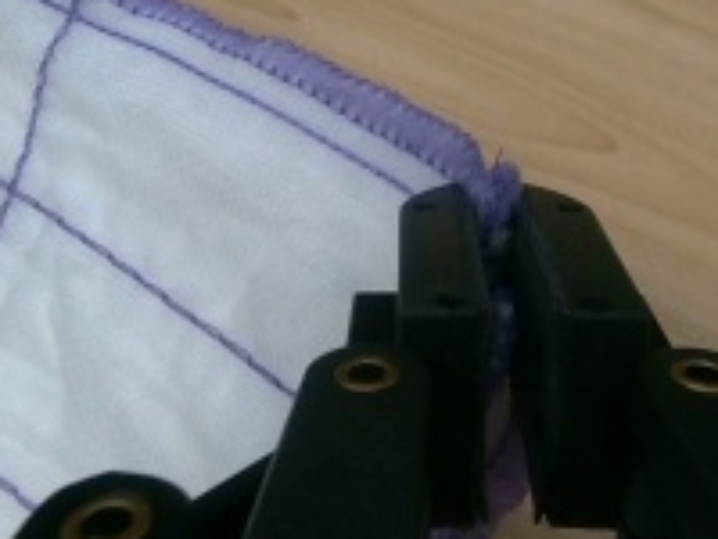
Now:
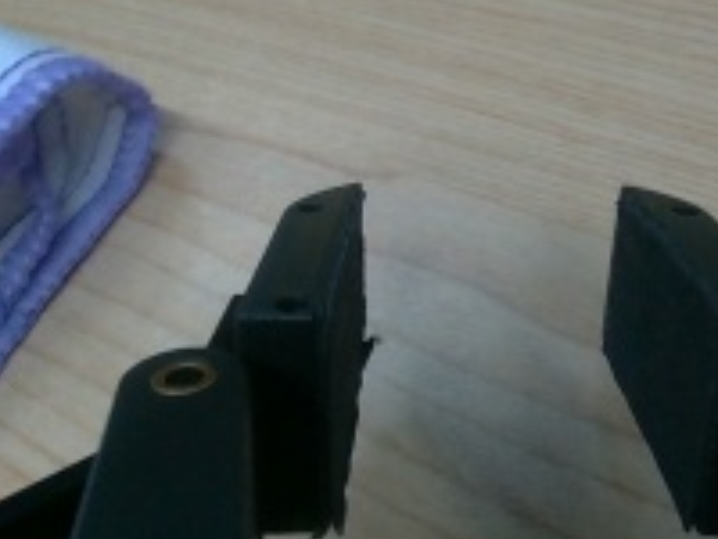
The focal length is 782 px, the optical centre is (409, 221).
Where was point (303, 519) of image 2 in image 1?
on the gripper
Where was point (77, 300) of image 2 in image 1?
out of view
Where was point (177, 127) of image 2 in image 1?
out of view
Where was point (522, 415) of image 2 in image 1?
out of view
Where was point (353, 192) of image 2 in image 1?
on the gripper
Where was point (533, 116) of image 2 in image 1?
out of view
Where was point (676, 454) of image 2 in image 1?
on the gripper
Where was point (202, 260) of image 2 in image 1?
out of view
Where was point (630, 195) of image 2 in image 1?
on the gripper
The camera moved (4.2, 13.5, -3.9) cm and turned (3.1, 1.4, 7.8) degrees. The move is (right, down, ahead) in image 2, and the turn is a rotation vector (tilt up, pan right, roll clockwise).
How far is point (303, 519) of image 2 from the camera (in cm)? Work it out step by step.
Match in image 1: it moves with the camera, so can't triangulate
Estimated depth ≈ 7.8 cm
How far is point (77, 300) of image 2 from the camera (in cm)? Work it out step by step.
Match in image 1: out of view, so can't triangulate
Estimated depth ≈ 13.7 cm
